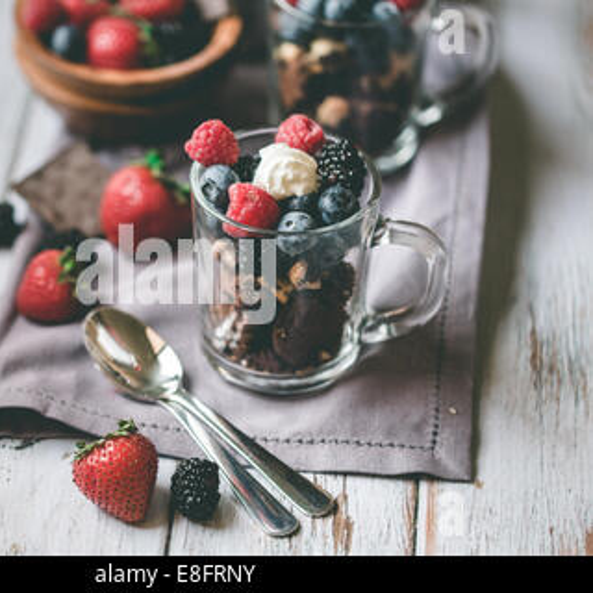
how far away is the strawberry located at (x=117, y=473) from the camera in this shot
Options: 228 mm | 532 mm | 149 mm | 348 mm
532 mm

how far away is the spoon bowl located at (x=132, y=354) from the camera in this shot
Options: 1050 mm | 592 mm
592 mm

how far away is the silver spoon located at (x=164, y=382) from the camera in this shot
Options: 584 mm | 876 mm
584 mm

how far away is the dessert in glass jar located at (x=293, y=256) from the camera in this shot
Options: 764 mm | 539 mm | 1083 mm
539 mm

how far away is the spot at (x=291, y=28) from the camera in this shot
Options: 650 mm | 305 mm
650 mm

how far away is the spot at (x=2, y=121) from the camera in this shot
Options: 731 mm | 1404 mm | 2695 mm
731 mm

